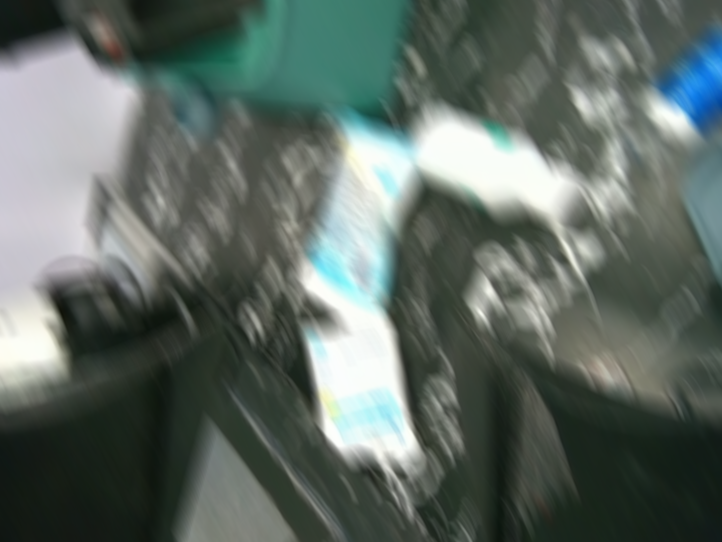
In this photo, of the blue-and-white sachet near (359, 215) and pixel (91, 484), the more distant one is the blue-and-white sachet near (359, 215).
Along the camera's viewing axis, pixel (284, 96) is 315 mm out.
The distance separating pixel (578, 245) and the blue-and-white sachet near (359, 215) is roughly 152 mm.
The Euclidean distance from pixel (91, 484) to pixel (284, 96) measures 293 mm.
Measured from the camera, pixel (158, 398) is 94 mm away.
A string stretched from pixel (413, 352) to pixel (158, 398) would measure 259 mm.
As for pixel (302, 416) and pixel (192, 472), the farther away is pixel (302, 416).
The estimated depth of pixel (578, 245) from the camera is 262 mm.
